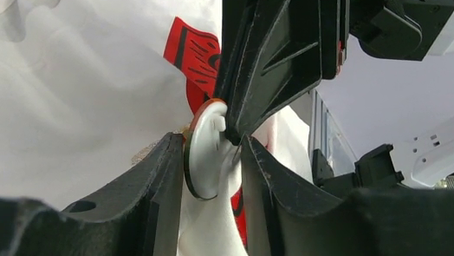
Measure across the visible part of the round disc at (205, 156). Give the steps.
Real size ~ 4.1 cm
Opposite edges: (190, 192), (226, 106)
Size in pixels = sqrt((226 - 190)**2 + (192 - 106)**2) = 93 px
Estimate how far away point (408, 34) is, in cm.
25.7
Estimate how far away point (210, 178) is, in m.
0.14
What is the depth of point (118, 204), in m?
0.07
